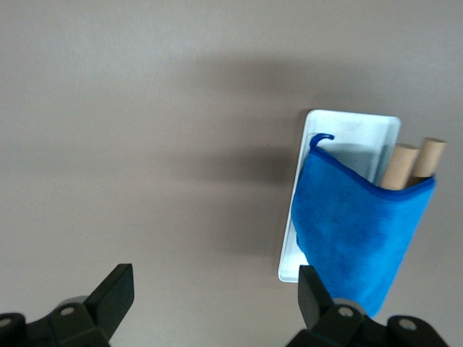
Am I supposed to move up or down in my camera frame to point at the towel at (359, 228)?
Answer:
up
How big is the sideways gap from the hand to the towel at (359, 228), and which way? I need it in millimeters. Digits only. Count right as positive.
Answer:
118
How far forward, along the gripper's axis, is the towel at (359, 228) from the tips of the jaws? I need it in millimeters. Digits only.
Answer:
78
